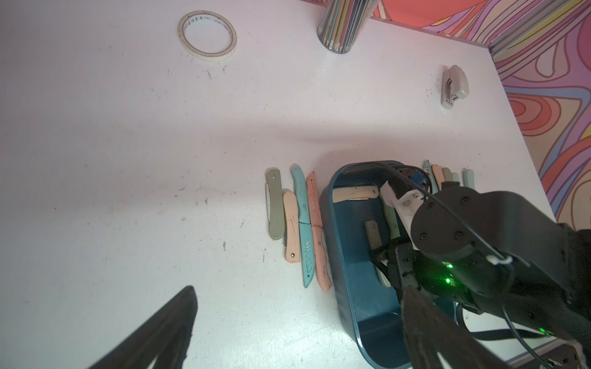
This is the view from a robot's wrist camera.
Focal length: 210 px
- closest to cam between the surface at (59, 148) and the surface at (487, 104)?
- The surface at (59, 148).
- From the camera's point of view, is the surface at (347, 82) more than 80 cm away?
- Nope.
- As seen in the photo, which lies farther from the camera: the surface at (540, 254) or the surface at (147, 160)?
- The surface at (147, 160).
